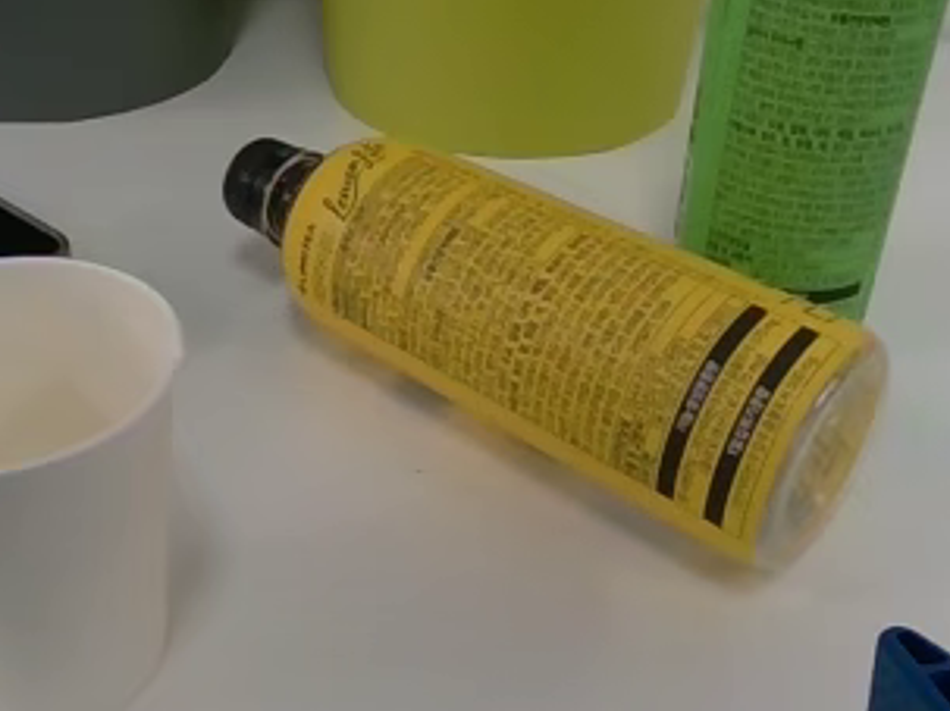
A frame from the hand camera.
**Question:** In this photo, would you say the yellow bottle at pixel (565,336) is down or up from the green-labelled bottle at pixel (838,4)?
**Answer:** down

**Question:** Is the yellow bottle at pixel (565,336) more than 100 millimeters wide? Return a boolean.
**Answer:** false

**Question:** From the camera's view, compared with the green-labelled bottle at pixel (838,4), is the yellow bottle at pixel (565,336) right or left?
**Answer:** left

